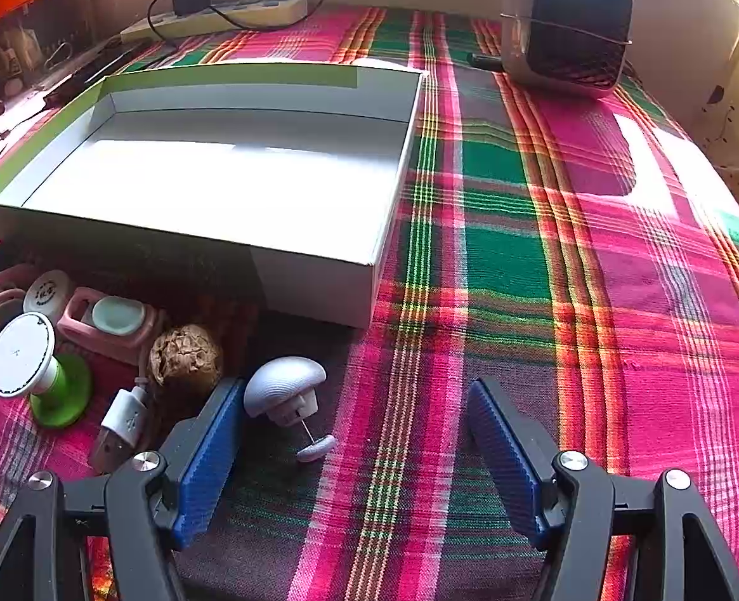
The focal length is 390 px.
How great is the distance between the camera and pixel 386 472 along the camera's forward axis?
0.364 ft

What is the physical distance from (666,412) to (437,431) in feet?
0.32

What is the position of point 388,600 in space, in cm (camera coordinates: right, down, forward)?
(0.6, 8.5, 8.7)

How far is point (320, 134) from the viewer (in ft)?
0.68

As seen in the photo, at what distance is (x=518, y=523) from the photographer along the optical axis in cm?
7.2

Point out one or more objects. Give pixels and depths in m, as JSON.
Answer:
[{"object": "white USB plug", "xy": [120, 423], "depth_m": 0.097}, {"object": "tabletop", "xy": [580, 264], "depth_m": 0.161}]

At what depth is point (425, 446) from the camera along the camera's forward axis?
11.6 cm

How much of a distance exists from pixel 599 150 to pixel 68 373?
1.069ft

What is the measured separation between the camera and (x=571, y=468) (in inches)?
2.75

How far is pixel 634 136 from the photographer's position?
24.9 centimetres

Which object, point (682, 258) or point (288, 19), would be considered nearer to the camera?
point (682, 258)

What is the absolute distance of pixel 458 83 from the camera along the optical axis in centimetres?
26.9

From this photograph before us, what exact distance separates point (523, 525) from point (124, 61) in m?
0.52

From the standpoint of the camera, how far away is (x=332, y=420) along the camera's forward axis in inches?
4.74

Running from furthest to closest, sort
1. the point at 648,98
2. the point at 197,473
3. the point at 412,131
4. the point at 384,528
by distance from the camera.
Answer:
the point at 648,98, the point at 412,131, the point at 384,528, the point at 197,473

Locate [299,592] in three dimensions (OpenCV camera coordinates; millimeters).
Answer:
(-19, 84, 87)

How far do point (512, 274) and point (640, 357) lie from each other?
68 mm

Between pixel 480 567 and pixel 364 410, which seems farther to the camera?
pixel 364 410
